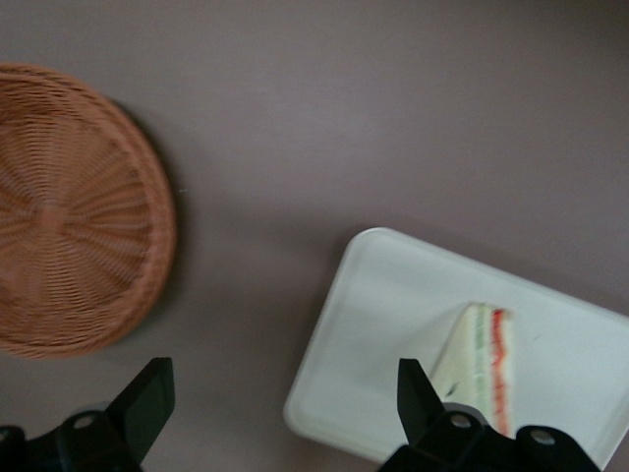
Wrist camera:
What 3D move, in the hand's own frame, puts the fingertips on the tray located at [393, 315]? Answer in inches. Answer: right by 4.0 inches; down by 3.0 inches; forward by 10.2 inches
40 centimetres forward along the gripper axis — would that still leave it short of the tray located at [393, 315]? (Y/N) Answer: N
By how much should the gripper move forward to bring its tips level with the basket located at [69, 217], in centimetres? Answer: 26.0 centimetres
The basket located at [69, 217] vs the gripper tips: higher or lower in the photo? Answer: higher
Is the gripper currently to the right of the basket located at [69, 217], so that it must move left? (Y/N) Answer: Y
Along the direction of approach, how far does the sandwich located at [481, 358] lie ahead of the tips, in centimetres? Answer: 20.6 centimetres
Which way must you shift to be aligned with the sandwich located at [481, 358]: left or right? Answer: right
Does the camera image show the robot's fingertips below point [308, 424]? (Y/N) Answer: N
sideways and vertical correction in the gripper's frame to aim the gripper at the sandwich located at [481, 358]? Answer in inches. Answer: right by 7.1 inches; down by 4.0 inches
